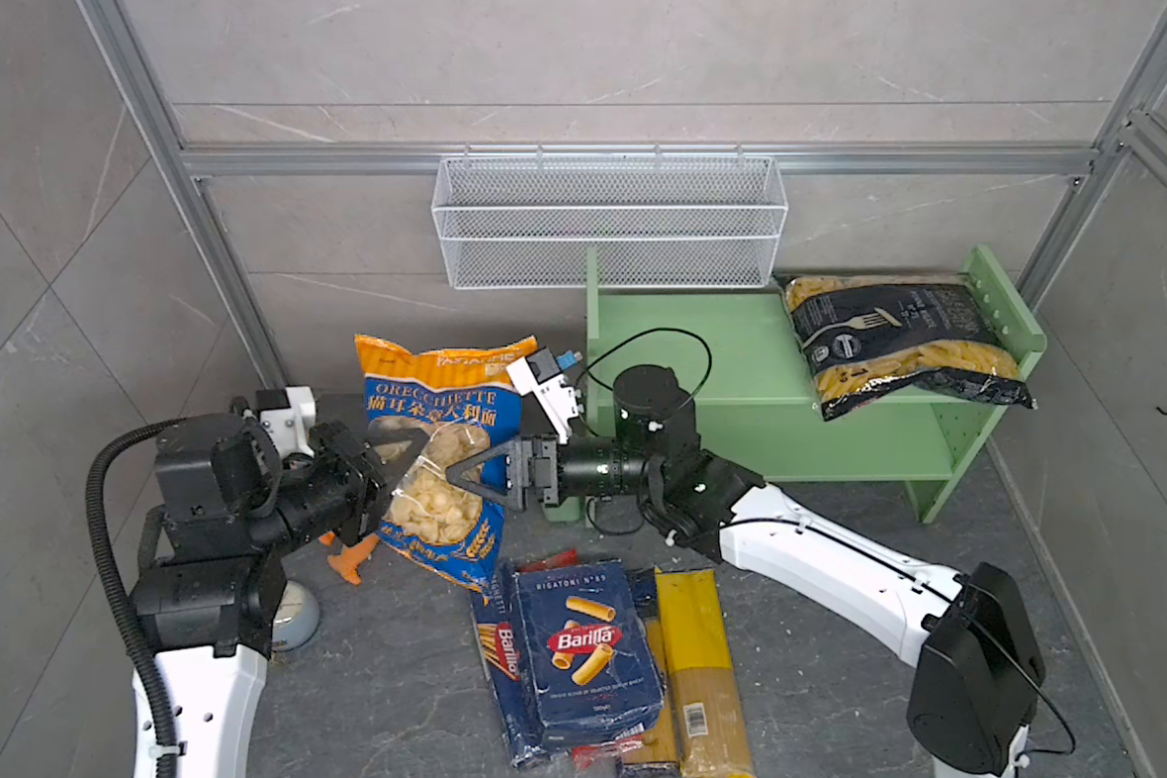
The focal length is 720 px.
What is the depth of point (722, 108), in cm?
90.0
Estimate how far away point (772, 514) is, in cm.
58.7
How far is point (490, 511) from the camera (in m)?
0.681
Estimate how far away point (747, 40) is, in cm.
83.1
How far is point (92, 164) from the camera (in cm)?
81.6
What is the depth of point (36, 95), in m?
0.714
